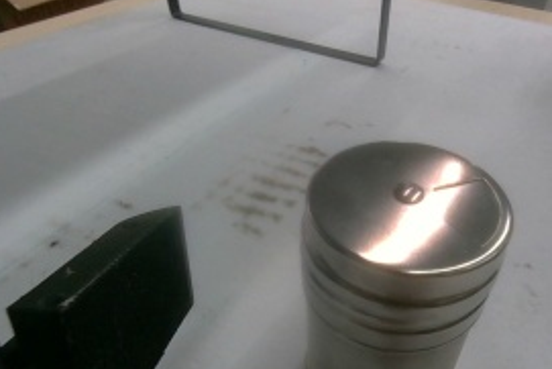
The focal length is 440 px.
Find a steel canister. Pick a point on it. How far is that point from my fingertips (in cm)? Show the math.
Where the fingertips would meet: pixel (378, 242), depth ≈ 11.4 cm
Steel canister: pixel (408, 296), depth ≈ 7.5 cm
Forward = object depth - fingertip depth = 7.5 - 11.4 = -3.9 cm
Right of the fingertips ≈ 0.2 cm
Down from the fingertips ≈ 0.7 cm
Distance = √(forward² + right² + down²) = √((-3.9)² + 0.2² + 0.7²) = 4.0 cm
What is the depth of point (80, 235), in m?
0.182
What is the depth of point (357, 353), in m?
0.089
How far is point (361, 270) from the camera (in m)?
0.074
